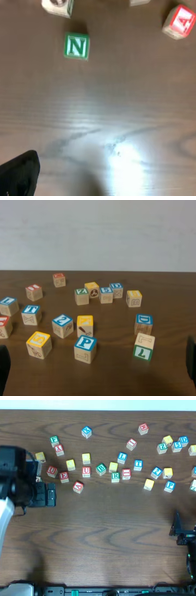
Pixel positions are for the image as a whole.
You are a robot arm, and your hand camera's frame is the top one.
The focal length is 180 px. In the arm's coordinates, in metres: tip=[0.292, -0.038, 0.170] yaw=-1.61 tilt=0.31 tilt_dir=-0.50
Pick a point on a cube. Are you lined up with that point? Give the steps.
Cube: pixel (180, 21)
Spot straight below the gripper: (106, 98)
Error right in the picture ≈ 0.095 m
Error up in the picture ≈ 0.108 m
Picture right, in the arm's axes = (cos(yaw), sin(yaw)) = (cos(-1.61), sin(-1.61)) = (-0.039, -0.999)
Picture up, in the arm's axes = (-sin(yaw), cos(yaw)) = (0.999, -0.039)
Move = error right · picture right + error up · picture up = 0.095 · (-0.039, -0.999) + 0.108 · (0.999, -0.039) = (0.104, -0.099) m
Target = tip + move = (0.292, -0.038) + (0.104, -0.099) = (0.396, -0.137) m
Length of the move = √(0.104² + (-0.099)²) = 0.144 m
Lined up (within 0.02 m)? 0.144 ≥ 0.02, so no
